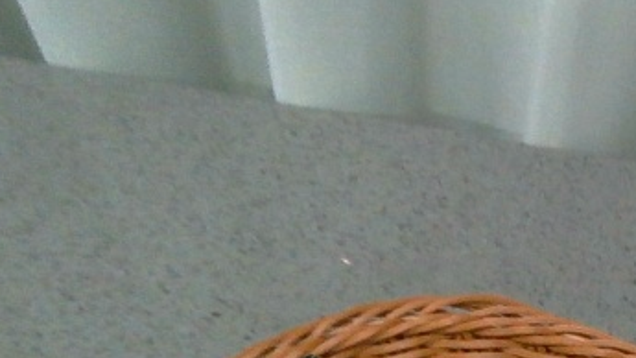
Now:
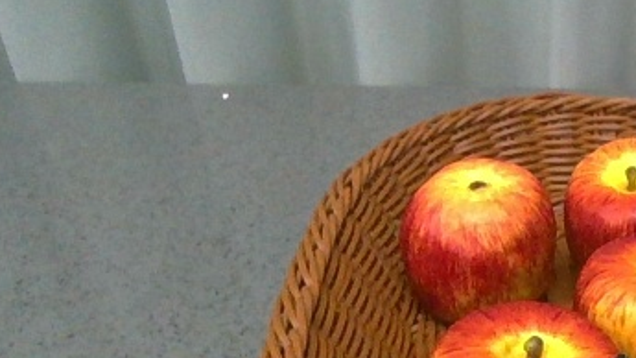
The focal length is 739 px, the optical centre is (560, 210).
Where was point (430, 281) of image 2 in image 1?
out of view
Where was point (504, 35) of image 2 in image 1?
[477, 54]
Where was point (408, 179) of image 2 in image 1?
out of view
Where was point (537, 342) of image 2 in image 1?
out of view
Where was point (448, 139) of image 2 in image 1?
out of view
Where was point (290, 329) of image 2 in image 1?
out of view
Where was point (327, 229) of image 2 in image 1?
out of view
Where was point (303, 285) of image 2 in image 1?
out of view
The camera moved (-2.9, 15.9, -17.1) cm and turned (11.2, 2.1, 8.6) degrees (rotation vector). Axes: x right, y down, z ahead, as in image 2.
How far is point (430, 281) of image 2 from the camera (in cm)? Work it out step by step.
In image 1: out of view, so can't triangulate
Depth by eye ≈ 32.2 cm
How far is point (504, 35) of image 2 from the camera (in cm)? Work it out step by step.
In image 1: (477, 54)
Lens distortion: small
Without the rotation = (477, 54) rotated by (-11.2, -2.1, -8.6) degrees = (440, 216)
Disparity in y = 216 - 35 = 181 px
Pixels from centre = 216 - 210 = 6 px
Depth = (focal length * move down - pixels from centre * move ahead) / disparity = (739 * 15.9 - 6 * (-17.1)) / 181 = (11750.1 - (-102.6)) / 181 = 11852.7 / 181 = 65.5 cm
